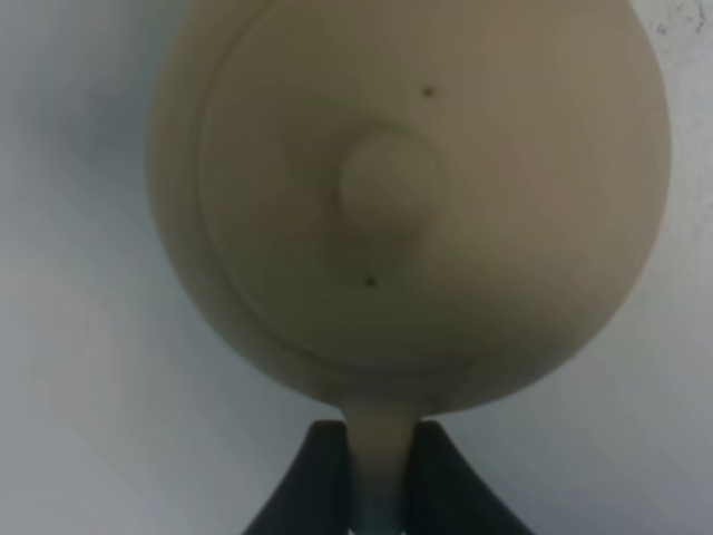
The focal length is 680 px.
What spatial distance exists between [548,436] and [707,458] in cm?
4.3

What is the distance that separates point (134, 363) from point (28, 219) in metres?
0.056

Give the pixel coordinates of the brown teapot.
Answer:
[413,201]

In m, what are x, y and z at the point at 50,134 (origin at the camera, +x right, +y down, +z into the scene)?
(-0.088, -0.038, 0.198)

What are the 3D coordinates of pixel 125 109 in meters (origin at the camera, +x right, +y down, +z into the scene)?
(-0.064, -0.043, 0.190)

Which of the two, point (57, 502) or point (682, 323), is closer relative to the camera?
point (682, 323)

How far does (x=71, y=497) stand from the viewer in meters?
0.252

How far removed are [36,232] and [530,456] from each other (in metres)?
0.168

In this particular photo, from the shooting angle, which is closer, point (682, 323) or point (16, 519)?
point (682, 323)

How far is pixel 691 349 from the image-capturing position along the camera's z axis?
0.611ft

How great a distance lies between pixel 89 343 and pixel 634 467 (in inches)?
6.89

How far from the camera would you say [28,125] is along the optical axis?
198mm

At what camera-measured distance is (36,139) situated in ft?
0.655

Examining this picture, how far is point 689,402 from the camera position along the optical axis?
7.56 inches

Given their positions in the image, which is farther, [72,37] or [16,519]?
[16,519]

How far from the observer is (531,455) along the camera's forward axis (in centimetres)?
21.0

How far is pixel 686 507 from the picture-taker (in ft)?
0.657

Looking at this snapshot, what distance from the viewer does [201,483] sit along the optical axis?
0.782ft
